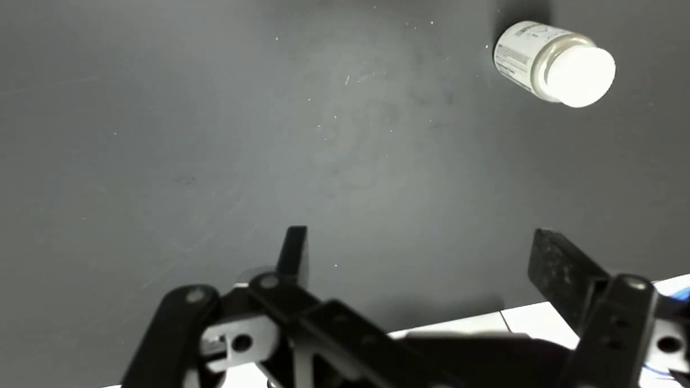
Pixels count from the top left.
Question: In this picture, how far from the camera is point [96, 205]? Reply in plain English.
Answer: Maybe 17.1 inches.

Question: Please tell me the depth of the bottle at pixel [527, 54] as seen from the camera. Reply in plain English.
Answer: It's about 12.5 inches away.

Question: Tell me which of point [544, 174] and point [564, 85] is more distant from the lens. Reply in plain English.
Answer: The more distant is point [544, 174].

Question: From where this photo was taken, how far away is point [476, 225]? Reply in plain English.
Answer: 18.8 inches, roughly.

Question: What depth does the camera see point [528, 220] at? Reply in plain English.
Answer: It's roughly 18.9 inches from the lens.

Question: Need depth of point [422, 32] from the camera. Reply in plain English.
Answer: 14.6 inches from the camera.

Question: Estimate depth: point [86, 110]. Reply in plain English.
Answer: Estimated at 15.2 inches.

